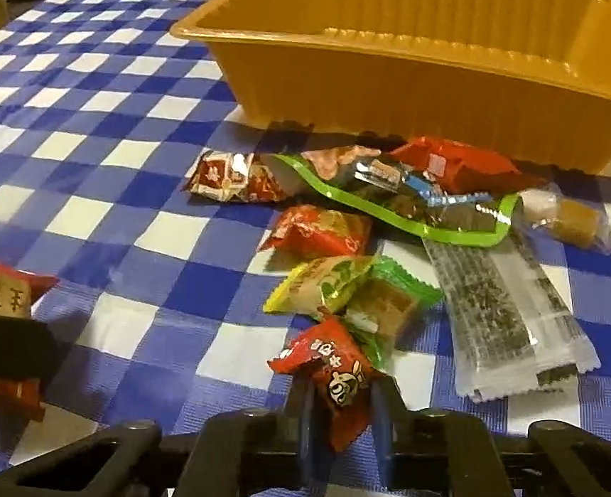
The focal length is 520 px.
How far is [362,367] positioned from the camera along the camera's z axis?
0.140m

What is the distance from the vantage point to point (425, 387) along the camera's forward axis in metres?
0.175

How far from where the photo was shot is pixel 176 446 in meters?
0.086

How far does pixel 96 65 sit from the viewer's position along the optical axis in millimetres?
383

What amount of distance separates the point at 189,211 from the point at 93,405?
0.356 feet

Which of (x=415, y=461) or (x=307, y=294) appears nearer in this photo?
(x=415, y=461)

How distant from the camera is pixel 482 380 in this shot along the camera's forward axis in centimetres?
16.0

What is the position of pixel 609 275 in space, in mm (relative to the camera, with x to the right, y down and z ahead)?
(135, 12, 209)

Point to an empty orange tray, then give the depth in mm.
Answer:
[592,90], 205 mm

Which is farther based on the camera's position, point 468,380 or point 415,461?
point 468,380

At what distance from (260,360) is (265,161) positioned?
0.299 ft

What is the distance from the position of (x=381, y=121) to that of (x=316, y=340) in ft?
0.551

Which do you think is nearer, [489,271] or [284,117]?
[489,271]

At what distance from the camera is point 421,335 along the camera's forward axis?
19.2 cm

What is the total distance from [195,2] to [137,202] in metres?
0.317

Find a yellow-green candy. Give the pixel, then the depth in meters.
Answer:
(344, 286), 0.181 meters

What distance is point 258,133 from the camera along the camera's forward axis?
301mm

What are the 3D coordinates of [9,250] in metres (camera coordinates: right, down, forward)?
(-0.146, 0.000, 0.234)

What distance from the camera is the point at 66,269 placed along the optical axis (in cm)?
22.5

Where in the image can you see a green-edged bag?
(401,197)

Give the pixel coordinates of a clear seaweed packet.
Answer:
(500,318)

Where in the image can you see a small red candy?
(337, 382)
